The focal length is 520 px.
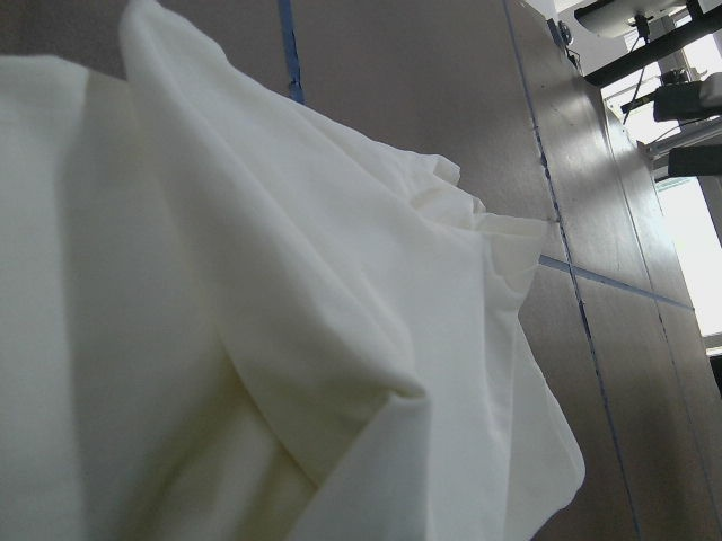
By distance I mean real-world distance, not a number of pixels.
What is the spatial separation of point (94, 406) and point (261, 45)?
0.199m

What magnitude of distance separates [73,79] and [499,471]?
0.829 feet

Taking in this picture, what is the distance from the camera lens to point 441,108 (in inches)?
16.86

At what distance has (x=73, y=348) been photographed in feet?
0.517

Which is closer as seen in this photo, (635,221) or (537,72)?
(537,72)

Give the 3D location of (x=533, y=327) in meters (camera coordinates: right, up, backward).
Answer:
(0.145, -0.046, -0.445)

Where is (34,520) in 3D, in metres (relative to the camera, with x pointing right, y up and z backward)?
(-0.087, -0.066, -0.138)

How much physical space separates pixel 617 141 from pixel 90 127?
1.081 meters

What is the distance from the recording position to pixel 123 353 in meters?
0.169

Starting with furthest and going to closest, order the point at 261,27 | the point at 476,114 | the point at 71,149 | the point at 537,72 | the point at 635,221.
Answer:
1. the point at 635,221
2. the point at 537,72
3. the point at 476,114
4. the point at 261,27
5. the point at 71,149

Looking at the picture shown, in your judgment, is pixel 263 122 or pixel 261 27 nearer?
pixel 263 122

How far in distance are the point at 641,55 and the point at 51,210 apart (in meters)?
1.163

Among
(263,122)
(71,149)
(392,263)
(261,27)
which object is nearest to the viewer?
(71,149)

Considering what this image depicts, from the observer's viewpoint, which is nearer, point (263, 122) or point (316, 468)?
point (316, 468)

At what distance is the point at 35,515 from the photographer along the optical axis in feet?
0.456

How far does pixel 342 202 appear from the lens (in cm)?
24.8

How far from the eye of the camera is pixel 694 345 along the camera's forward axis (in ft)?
3.463

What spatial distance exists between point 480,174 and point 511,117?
0.149 meters

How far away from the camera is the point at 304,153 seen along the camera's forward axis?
24.2cm

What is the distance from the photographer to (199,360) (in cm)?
18.8

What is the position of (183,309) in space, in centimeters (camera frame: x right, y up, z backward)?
(-6.4, -1.3, -18.9)

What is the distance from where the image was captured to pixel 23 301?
150 millimetres

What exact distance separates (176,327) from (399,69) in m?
0.283
